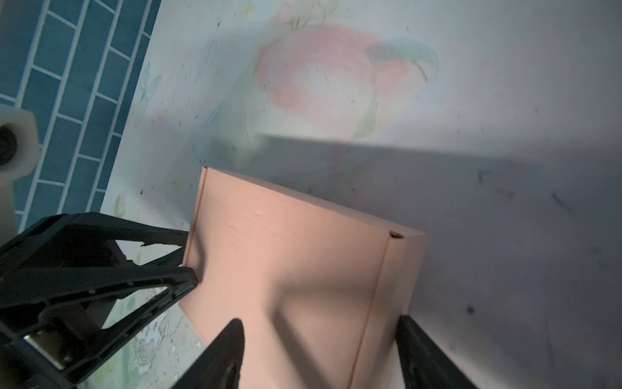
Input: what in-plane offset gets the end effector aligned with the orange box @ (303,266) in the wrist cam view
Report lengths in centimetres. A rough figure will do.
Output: 0 to the left; 2 up
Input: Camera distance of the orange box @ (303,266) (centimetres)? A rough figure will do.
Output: 10
